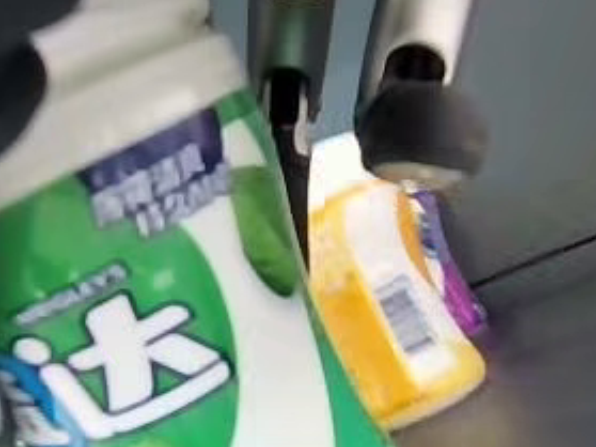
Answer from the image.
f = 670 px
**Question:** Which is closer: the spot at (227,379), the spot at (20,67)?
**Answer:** Going with the spot at (20,67).

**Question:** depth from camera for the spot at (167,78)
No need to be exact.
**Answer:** Roughly 8 cm.

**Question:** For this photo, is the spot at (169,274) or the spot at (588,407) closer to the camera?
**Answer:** The spot at (169,274) is closest.

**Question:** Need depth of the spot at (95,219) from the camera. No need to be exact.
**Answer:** Its depth is about 8 cm.

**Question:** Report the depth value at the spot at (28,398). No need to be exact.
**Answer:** The spot at (28,398) sits about 8 cm away.

